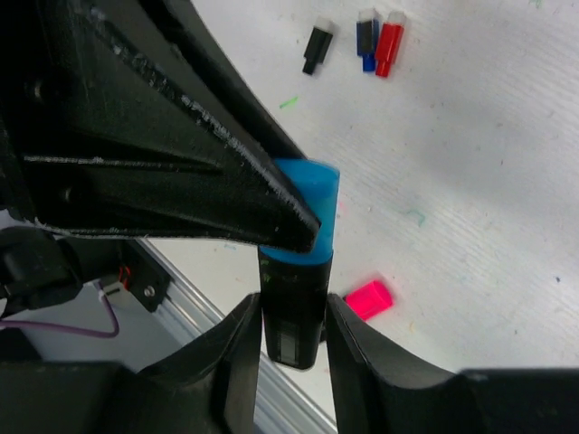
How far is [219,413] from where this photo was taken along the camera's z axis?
7.6 centimetres

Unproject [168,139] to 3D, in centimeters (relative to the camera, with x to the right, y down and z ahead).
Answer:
(-3.2, -2.1, 8.8)

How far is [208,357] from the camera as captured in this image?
3.28 inches

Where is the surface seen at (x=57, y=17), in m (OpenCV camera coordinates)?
(-0.050, -0.043, 0.074)

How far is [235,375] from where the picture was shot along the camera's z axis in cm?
8.8

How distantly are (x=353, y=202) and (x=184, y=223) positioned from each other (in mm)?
205

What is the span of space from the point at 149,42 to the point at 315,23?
0.23 m

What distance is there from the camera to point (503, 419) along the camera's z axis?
1.28 inches

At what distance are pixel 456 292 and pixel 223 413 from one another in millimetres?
234

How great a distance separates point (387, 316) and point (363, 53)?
20.7cm

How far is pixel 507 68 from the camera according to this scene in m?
0.22

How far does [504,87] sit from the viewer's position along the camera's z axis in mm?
219

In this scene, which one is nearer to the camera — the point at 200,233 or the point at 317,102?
the point at 200,233

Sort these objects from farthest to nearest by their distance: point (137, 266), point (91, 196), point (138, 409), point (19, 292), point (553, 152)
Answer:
1. point (137, 266)
2. point (19, 292)
3. point (553, 152)
4. point (91, 196)
5. point (138, 409)

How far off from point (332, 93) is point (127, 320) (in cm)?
43.9

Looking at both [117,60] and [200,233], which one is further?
[200,233]

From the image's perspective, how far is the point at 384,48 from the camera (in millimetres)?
238

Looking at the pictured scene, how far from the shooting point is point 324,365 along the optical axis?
1.148 ft

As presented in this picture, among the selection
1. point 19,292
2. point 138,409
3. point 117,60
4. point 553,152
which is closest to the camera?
point 138,409

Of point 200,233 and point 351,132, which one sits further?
point 351,132

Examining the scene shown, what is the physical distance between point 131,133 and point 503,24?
228mm

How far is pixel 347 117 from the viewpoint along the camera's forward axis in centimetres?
27.6

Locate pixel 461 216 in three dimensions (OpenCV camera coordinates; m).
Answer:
(0.117, -0.004, 0.251)
